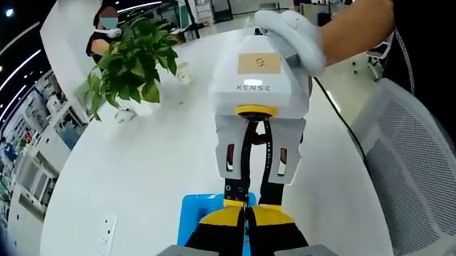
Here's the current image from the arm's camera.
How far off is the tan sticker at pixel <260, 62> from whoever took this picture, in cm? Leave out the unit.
9.4

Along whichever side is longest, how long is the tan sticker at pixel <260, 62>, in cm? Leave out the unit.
2.5

